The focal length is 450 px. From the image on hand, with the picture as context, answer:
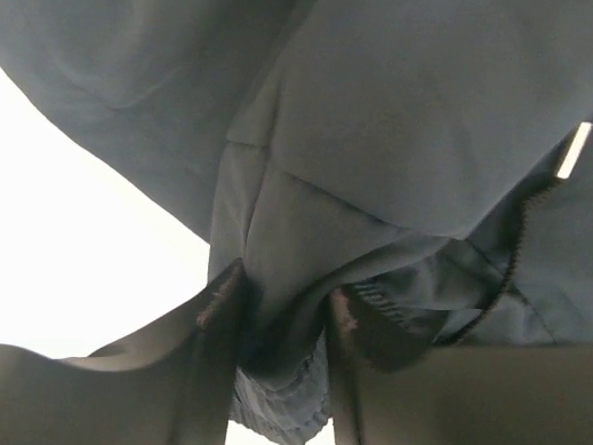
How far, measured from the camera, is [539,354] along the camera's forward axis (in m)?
0.034

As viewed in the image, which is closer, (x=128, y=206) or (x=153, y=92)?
(x=153, y=92)

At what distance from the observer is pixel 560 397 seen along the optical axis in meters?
0.032

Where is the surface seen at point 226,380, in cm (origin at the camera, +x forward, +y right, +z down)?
(11.5, -1.8, 4.0)

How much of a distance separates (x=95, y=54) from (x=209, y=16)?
37 millimetres

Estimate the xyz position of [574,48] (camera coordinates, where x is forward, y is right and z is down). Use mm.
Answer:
(127, 80, -50)

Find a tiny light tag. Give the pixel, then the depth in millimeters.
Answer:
(573,150), 163 millimeters

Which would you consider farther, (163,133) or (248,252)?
(163,133)

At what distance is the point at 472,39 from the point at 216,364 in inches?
4.22

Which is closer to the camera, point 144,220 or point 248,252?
point 248,252

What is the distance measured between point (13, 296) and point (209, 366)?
5.50 inches

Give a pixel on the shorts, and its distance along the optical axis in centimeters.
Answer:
(393,108), 12.2 centimeters

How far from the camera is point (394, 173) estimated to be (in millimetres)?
124

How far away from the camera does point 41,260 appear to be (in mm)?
183

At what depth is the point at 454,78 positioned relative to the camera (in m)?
0.123

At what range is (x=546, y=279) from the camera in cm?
18.9

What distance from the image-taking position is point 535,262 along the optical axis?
185mm

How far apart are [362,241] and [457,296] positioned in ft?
0.246

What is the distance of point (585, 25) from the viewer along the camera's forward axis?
0.124 meters
